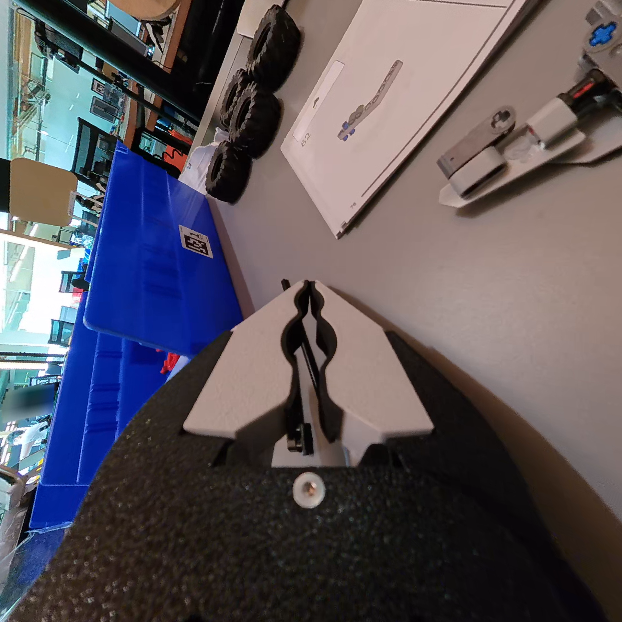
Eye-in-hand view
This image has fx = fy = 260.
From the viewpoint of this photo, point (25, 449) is 305.4 centimeters away.
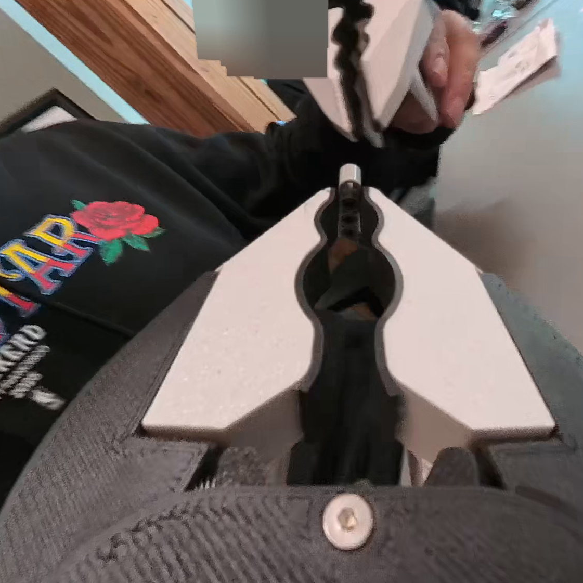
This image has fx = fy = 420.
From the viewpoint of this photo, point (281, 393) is 7.2 centimeters away.
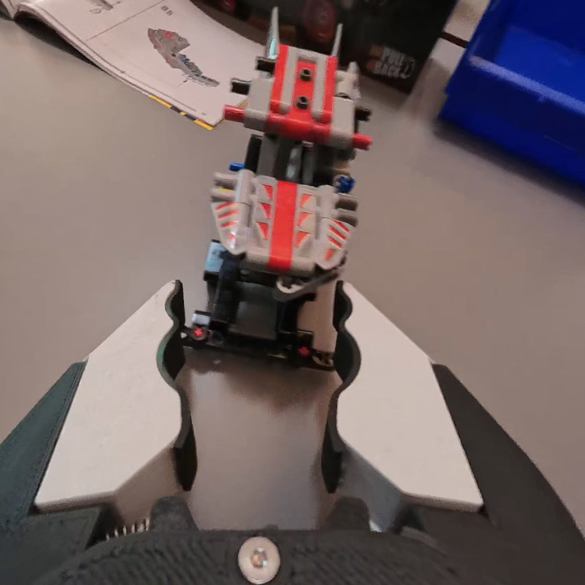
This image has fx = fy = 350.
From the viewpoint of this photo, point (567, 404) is 20.3 centimeters away.
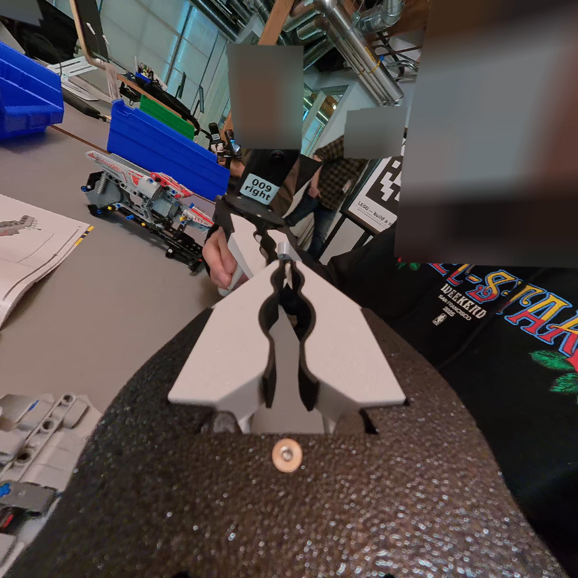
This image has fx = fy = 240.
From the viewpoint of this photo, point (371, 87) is 333.5 centimeters away.
